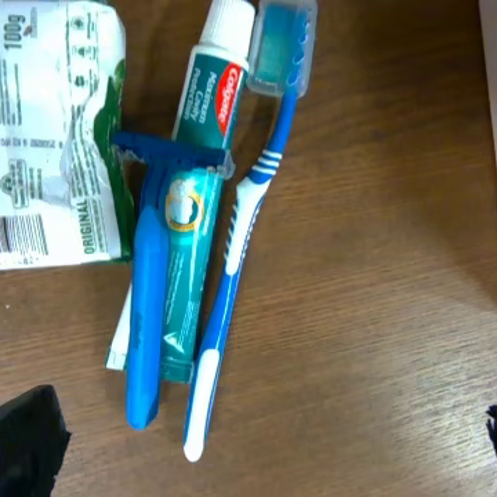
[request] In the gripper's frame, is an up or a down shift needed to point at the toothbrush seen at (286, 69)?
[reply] up
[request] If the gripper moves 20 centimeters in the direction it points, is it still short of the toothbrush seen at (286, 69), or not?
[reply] no
